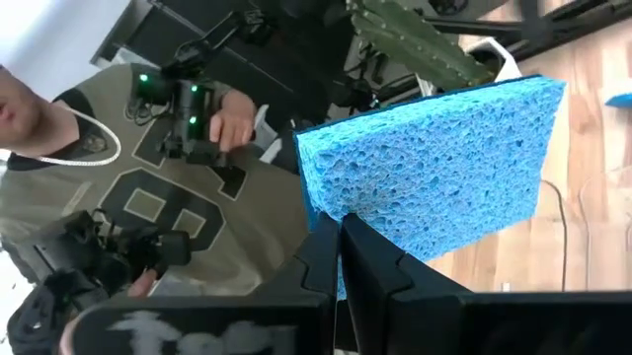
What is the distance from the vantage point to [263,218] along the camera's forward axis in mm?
857

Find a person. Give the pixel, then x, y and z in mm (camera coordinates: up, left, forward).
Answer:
[110,187], at (-25, 411, 641)

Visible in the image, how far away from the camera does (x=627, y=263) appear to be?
37.3cm

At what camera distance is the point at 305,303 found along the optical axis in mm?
35

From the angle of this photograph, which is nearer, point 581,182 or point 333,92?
point 581,182

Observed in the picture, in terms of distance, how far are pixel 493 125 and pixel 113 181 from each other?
27.75 inches

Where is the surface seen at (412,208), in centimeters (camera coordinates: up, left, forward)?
(-1.2, -3.7, 12.0)

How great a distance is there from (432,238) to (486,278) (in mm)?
448

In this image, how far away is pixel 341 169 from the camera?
0.103 m

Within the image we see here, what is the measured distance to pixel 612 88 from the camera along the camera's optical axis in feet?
1.528

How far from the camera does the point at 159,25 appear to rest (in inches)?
92.57

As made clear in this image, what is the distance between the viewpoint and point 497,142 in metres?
0.120

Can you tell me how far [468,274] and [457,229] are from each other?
455 millimetres

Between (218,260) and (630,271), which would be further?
(218,260)

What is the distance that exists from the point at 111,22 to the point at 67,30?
29.9cm

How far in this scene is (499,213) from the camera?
13.9 cm

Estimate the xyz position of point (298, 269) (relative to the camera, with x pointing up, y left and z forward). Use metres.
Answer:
(-0.020, 0.003, 0.067)

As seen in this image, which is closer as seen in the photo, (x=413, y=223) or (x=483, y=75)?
(x=413, y=223)
